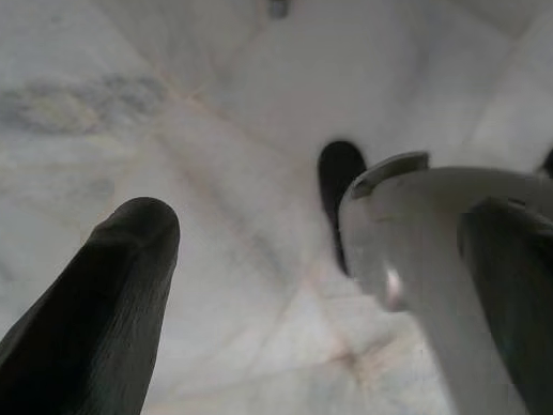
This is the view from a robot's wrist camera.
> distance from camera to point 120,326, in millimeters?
67 millimeters
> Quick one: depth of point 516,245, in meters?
0.080 meters
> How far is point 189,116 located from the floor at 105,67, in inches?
4.7 inches
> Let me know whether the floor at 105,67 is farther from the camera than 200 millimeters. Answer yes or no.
yes
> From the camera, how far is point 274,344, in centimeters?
59.8 centimeters
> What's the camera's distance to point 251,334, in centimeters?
59.7 centimeters
